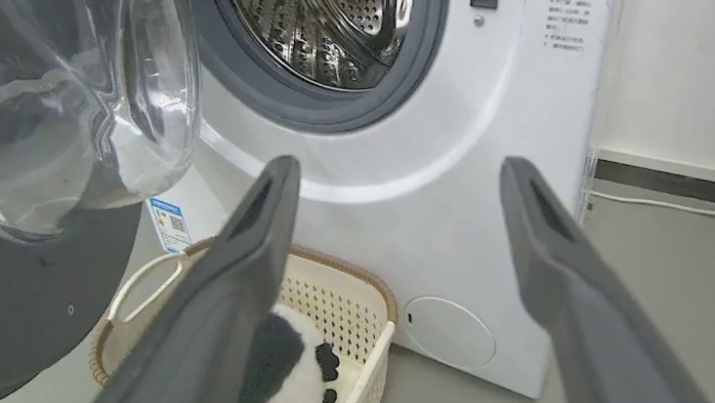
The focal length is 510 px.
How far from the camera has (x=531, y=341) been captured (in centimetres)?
54.6

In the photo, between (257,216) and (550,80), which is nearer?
(257,216)

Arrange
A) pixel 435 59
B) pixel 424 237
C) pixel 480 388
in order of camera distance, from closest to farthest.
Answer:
pixel 435 59 → pixel 424 237 → pixel 480 388

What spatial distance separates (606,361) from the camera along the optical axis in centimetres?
6.7

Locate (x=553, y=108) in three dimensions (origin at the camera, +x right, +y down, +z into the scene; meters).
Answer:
(0.155, -0.074, 0.385)

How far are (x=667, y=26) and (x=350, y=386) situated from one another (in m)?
0.724

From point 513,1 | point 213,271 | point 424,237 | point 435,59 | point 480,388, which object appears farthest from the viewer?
point 480,388

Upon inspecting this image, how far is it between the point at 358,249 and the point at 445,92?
0.232 metres

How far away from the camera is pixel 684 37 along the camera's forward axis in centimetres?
75.2

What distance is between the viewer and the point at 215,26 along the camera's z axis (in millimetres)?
579

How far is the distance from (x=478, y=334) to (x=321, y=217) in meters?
0.223

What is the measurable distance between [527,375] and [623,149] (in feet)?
1.736

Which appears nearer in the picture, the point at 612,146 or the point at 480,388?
the point at 480,388

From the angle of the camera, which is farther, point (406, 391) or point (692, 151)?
point (692, 151)

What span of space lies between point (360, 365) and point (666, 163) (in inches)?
25.69

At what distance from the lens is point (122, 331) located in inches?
23.05

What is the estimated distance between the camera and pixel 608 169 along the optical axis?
3.067 feet

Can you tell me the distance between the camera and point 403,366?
2.240 ft

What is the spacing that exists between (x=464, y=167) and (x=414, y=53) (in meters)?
0.114

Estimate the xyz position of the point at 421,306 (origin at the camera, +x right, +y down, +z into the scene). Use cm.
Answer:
(7.4, 12.0, 60.1)

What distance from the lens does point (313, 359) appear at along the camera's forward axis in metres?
0.569

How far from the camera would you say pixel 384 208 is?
541mm

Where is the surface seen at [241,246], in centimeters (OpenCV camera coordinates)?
(-2.0, 0.7, 8.8)
